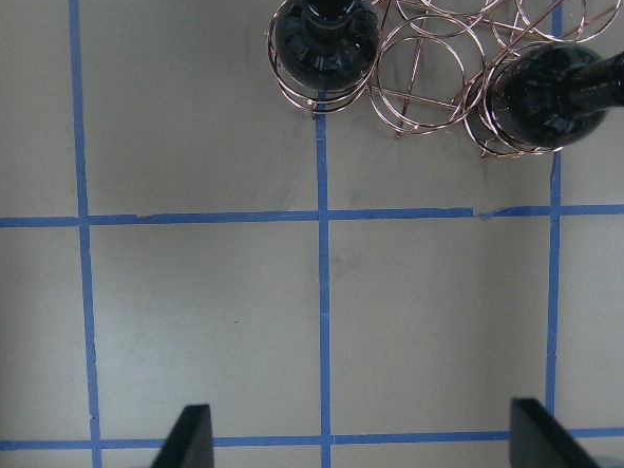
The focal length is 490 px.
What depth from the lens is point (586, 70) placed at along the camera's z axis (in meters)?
0.273

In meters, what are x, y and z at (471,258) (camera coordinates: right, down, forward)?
(0.164, 0.025, 0.497)

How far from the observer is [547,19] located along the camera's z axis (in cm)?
47.1

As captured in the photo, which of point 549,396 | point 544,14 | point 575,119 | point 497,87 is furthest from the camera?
point 549,396

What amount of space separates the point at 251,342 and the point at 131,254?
6.03 inches

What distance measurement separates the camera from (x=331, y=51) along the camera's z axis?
1.002 feet

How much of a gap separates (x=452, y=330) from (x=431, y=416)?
9.6 centimetres

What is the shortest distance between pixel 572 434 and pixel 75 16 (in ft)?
2.191

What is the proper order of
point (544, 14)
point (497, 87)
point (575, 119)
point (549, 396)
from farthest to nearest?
point (549, 396), point (544, 14), point (497, 87), point (575, 119)

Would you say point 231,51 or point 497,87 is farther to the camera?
point 231,51

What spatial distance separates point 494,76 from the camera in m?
0.369

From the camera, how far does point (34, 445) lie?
0.527 meters

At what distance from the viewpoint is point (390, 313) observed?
505 mm

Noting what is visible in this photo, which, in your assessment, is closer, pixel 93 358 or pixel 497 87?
pixel 497 87

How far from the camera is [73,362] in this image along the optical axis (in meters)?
0.517

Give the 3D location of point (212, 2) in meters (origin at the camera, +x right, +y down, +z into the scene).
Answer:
(-0.097, -0.227, 0.477)

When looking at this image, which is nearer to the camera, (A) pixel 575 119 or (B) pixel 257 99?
(A) pixel 575 119

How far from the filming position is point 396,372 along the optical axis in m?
0.511

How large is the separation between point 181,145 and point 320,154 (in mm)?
140

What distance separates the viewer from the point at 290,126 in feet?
1.600

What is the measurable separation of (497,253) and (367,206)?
0.142 meters

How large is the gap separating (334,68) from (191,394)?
36.9cm

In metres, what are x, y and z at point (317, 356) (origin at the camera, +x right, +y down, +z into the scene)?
(0.006, 0.128, 0.511)
